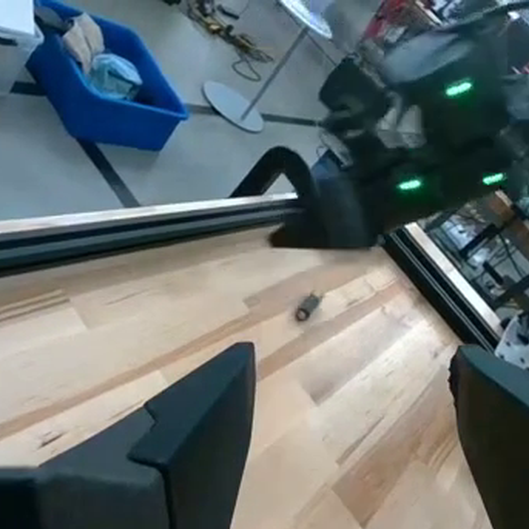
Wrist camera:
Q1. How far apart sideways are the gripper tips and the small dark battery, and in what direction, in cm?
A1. 1.7 left

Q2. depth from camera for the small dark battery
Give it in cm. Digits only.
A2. 50.6

